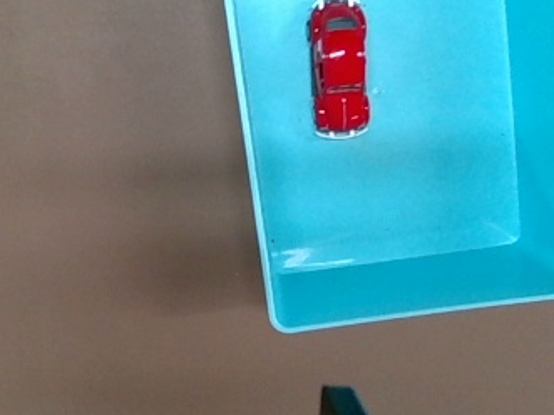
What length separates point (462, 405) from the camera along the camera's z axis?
2.079 ft

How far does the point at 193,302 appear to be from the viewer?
58.9cm

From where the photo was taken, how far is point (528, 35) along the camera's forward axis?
528 mm

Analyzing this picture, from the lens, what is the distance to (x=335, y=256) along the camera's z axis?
1.942ft

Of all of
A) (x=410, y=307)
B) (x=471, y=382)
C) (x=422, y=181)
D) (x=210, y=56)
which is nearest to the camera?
(x=410, y=307)

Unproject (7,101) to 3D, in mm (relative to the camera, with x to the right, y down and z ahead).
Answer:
(-234, -92, 533)

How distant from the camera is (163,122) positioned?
0.55 meters

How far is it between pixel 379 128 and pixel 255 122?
10.5cm

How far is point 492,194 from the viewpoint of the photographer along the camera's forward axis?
0.59m

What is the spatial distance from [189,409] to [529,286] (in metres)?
0.31

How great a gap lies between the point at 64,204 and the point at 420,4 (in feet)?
1.15

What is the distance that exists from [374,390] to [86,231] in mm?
301

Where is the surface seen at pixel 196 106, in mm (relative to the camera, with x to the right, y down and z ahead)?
(-69, -87, 550)

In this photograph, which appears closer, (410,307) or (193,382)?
(410,307)

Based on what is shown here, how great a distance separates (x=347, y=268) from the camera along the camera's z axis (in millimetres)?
586

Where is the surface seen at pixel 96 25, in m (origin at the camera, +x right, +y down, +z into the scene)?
(-0.153, -0.154, 0.526)

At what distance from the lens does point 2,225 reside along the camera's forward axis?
558 mm

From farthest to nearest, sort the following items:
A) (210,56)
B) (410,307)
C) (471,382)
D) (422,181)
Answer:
(471,382) → (422,181) → (210,56) → (410,307)

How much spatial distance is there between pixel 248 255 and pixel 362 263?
101mm

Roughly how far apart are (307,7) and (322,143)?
0.377 feet

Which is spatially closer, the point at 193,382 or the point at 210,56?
the point at 210,56

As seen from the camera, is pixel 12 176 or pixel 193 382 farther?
pixel 193 382

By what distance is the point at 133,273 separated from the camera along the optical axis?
0.58 metres
